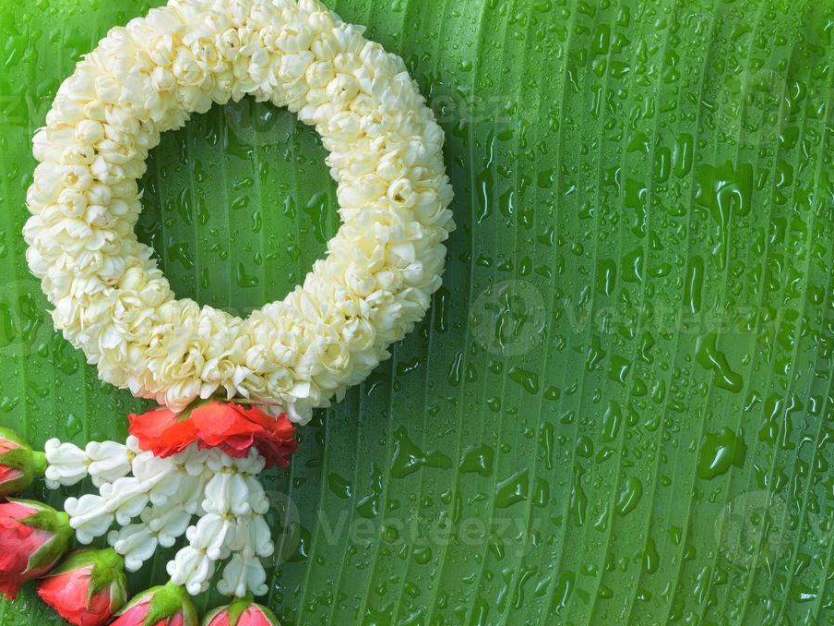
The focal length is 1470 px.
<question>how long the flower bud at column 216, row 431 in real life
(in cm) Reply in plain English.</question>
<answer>It's about 4.4 cm long.</answer>
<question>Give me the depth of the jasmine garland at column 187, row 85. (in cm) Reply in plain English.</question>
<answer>That's 39.5 cm.</answer>
